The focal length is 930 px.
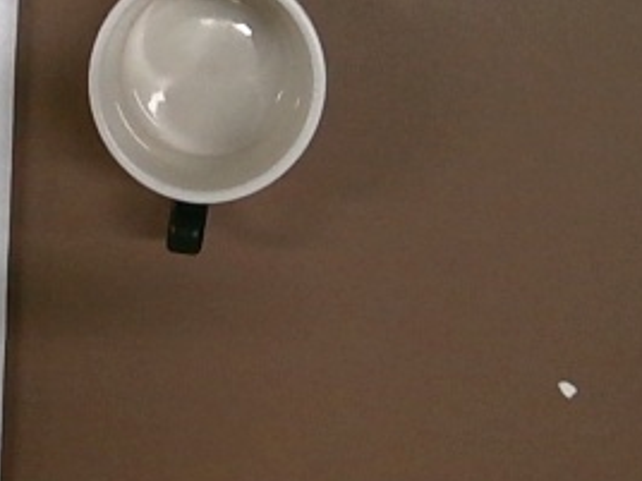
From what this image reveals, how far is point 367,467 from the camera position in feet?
1.698

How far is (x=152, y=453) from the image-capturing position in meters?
0.503

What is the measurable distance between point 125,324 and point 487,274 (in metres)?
0.190

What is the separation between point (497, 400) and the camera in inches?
20.27

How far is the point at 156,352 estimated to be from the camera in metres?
0.489

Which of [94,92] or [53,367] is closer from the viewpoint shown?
[94,92]

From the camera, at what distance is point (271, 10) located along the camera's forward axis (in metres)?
0.439

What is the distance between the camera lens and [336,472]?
0.517 meters

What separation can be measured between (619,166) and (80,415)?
0.307m

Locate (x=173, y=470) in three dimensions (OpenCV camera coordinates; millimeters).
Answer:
(-82, 129, 507)

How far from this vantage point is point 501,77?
0.472 metres

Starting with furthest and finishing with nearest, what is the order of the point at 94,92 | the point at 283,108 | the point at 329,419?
the point at 329,419 > the point at 283,108 > the point at 94,92

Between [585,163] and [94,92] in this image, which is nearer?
[94,92]

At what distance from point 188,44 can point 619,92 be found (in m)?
0.210

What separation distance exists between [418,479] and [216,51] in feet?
0.844

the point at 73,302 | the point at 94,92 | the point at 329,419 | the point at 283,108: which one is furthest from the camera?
the point at 329,419

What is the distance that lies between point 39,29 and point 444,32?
195 millimetres

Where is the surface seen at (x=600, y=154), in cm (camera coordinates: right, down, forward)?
(13.6, -4.2, 48.7)

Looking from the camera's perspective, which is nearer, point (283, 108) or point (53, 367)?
point (283, 108)

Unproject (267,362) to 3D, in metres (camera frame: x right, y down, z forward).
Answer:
(-0.029, 0.066, 0.496)

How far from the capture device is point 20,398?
0.487 metres

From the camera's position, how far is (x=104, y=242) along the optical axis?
0.472 metres

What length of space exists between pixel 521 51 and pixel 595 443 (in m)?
0.217
